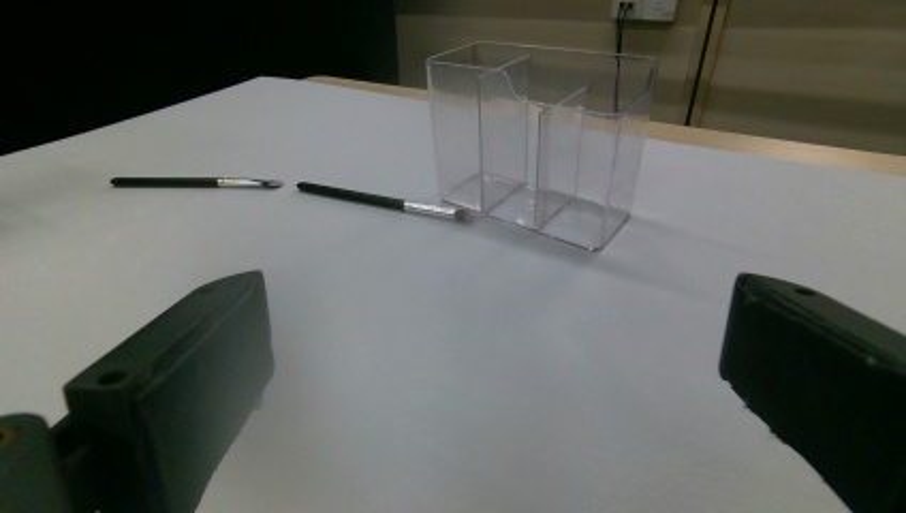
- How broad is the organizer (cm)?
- around 13.0cm
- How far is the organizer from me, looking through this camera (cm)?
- around 25.5cm
